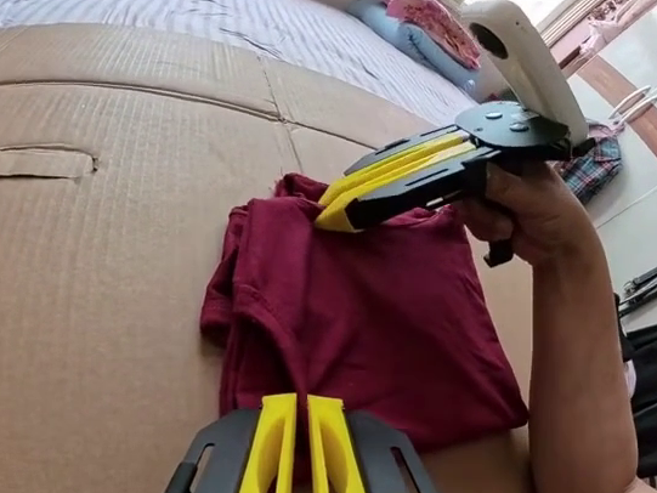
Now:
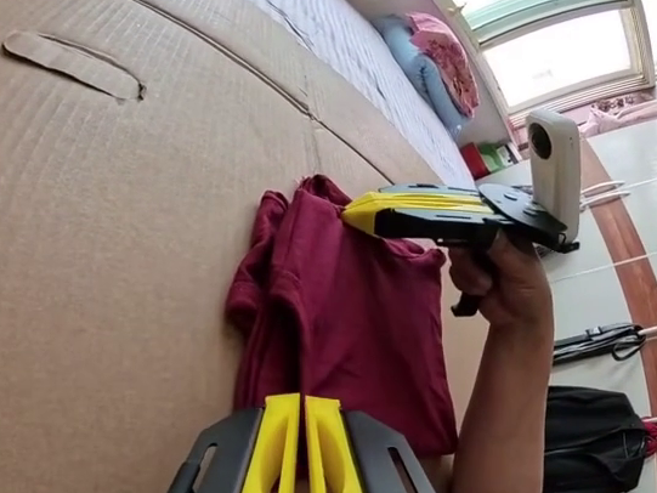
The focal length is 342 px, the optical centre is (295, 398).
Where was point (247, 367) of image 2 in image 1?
[225, 379]
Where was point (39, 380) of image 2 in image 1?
[36, 426]
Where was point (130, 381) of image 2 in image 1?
[111, 414]
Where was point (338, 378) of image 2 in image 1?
[340, 372]
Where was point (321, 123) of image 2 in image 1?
[296, 123]
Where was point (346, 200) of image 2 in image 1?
[323, 189]
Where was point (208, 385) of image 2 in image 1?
[188, 404]
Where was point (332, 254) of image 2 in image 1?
[300, 253]
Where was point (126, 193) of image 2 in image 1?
[92, 256]
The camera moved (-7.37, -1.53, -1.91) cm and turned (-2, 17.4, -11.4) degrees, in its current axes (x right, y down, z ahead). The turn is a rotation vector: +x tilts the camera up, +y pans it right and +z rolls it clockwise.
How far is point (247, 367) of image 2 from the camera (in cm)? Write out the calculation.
Same point in image 1: (225, 379)
Lens distortion: small
Corrected for the turn = (225, 379) rotated by (2, -17.4, 11.4) degrees = (113, 338)
Parallax in x = 113 − 247 = -134 px
Pixels from centre = 113 − 295 = -182 px
Depth = (focal length × move right − pixels from centre × move ahead) ÷ parallax = (342 × (-7.37) − (-182) × (-1.91)) ÷ (-134) = (-2520.54 − 347.62) ÷ (-134) = -2868.16 ÷ (-134) = 21.4 cm
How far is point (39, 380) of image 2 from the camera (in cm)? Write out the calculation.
Same point in image 1: (36, 426)
Lens distortion: too large to triangulate
Estimated depth ≈ 13.0 cm
